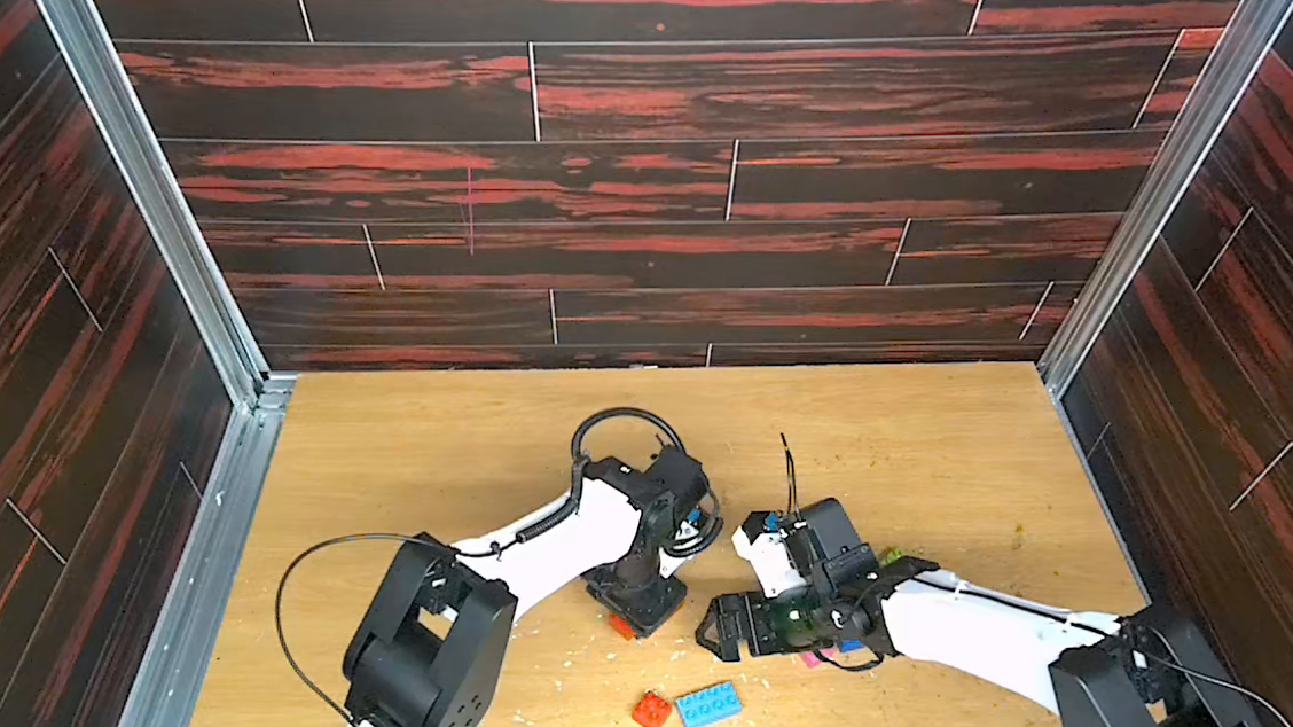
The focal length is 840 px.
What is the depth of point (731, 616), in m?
0.848
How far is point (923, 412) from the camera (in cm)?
120.0
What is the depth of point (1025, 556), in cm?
104.1
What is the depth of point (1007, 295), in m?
1.149
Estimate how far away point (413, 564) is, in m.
0.573
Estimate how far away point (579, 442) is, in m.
0.858
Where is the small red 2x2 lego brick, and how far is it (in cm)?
(650, 710), 90.1 cm
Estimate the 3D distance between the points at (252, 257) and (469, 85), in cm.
38.9
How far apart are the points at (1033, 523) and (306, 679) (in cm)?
90.5
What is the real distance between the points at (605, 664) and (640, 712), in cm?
7.4
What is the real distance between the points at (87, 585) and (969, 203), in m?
1.099
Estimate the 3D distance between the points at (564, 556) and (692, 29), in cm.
56.3
